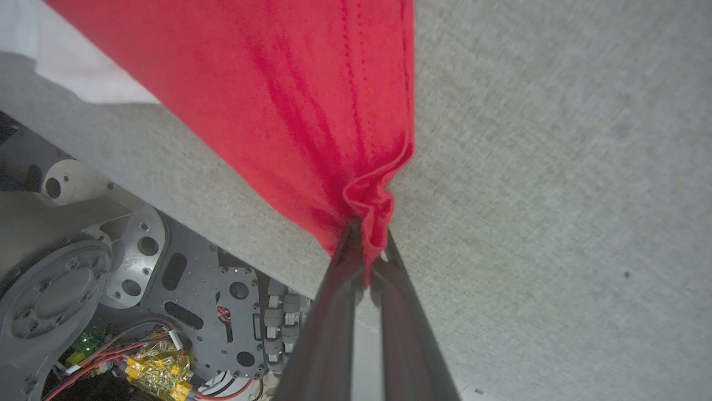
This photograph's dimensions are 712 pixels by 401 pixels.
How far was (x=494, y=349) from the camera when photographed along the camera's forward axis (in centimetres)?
12.4

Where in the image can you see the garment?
[311, 100]
